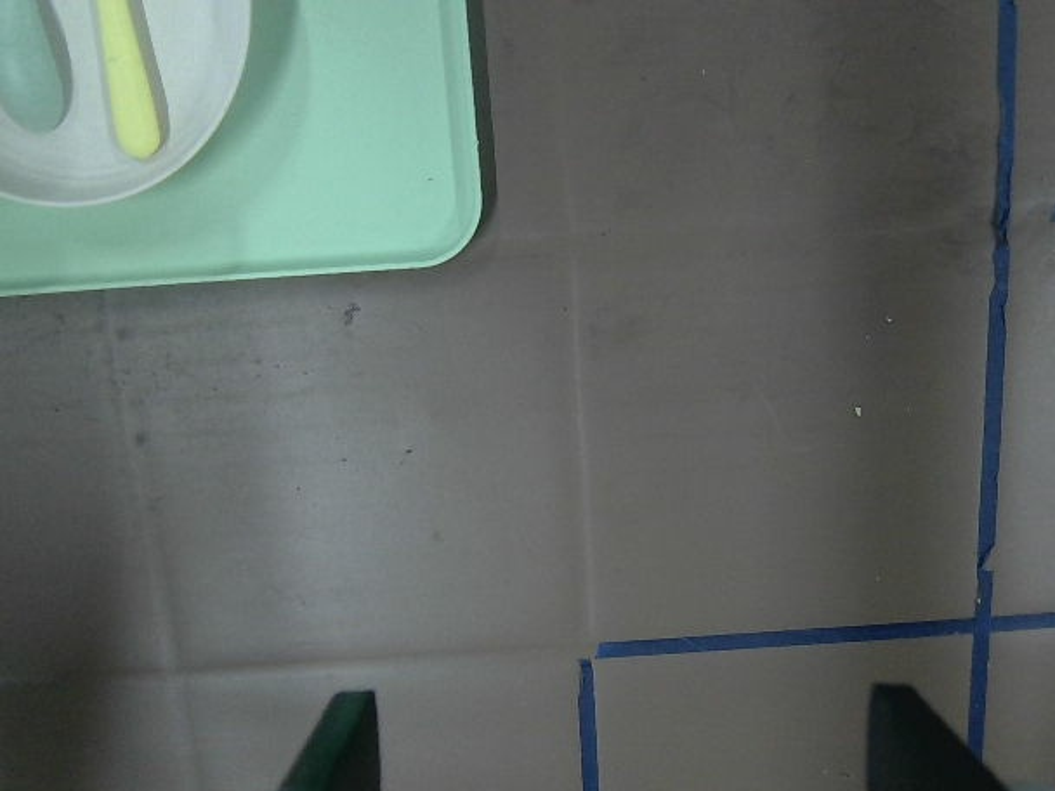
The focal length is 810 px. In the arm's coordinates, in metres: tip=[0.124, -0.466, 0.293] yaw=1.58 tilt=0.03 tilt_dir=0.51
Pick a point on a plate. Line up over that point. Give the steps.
Plate: at (75, 163)
Spot straight below the gripper: (575, 451)
Offset right in the image ≈ -0.256 m
Offset up in the image ≈ 0.159 m
Image right, in the arm's axes = (cos(yaw), sin(yaw)) = (cos(1.58), sin(1.58)) = (-0.009, 1.000)
Image up, in the arm's axes = (-sin(yaw), cos(yaw)) = (-1.000, -0.009)
Move = offset right × image right + offset up × image up = -0.256 × (-0.009, 1.000) + 0.159 × (-1.000, -0.009) = (-0.157, -0.257) m
New position = tip + move = (0.124, -0.466) + (-0.157, -0.257) = (-0.033, -0.723) m
Length of the move = √((-0.157)² + (-0.257)²) = 0.301 m
Lined up to begin with (within 0.02 m)? 0.301 ≥ 0.02, so no
